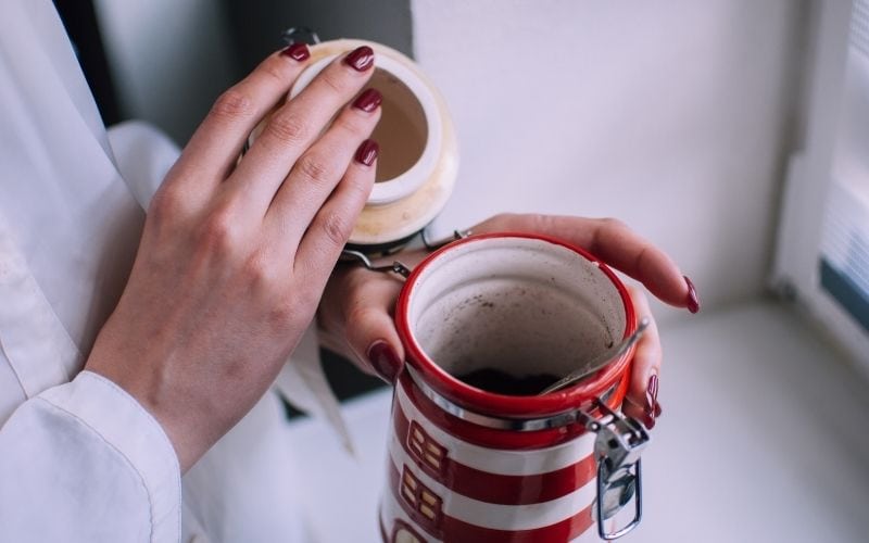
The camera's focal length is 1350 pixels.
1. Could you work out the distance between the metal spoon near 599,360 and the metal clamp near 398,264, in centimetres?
12.0 cm.
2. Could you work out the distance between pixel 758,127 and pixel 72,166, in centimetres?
46.2 cm.
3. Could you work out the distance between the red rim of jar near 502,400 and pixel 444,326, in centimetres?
10.6 cm.
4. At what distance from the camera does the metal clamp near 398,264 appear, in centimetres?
65.1 cm.
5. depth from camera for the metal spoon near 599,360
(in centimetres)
58.0 cm.
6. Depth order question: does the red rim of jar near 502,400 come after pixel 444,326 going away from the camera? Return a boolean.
False
